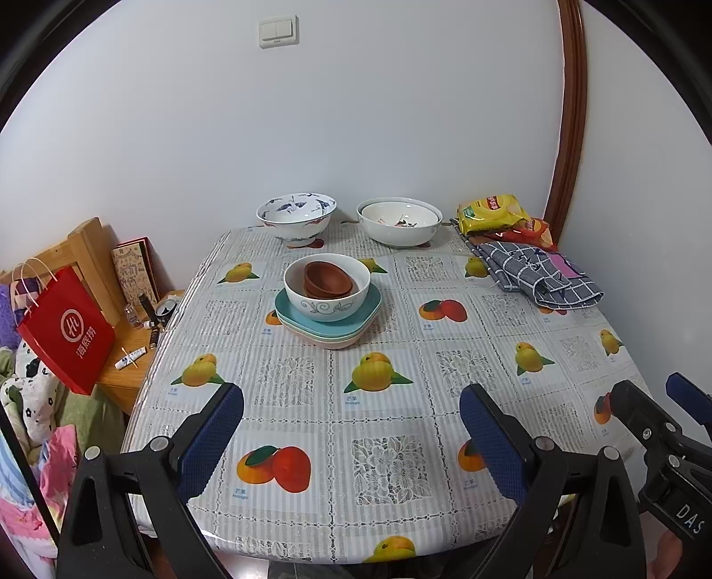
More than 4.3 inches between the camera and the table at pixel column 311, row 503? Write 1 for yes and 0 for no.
1
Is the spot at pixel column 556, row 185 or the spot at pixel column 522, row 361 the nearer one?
spot at pixel column 522, row 361
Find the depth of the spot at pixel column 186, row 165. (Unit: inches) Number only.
22.0
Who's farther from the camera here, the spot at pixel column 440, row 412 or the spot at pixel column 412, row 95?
spot at pixel column 412, row 95
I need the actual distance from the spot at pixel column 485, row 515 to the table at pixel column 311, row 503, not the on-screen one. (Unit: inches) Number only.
7.3
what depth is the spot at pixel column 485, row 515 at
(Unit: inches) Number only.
8.1
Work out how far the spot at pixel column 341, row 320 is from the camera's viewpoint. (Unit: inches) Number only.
14.9
